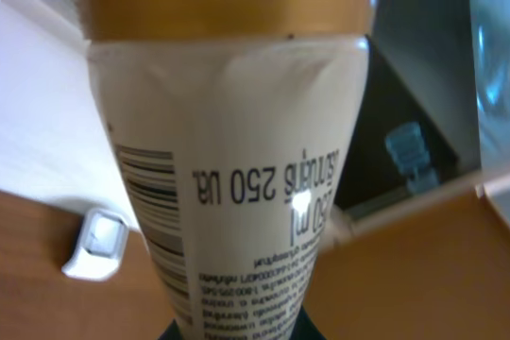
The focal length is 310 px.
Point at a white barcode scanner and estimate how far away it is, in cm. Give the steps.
Pixel: (93, 264)
Endpoints: (86, 278), (114, 213)
Apparent size = sqrt((114 - 86)^2 + (278 - 213)^2) = 71 px
Physical size: about 13.9 cm
Distance = focal length * physical size / apparent size = 310 * 13.9 / 71 = 60.7 cm
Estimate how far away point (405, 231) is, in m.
1.017
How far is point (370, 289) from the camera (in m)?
0.997
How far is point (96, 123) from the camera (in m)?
0.490
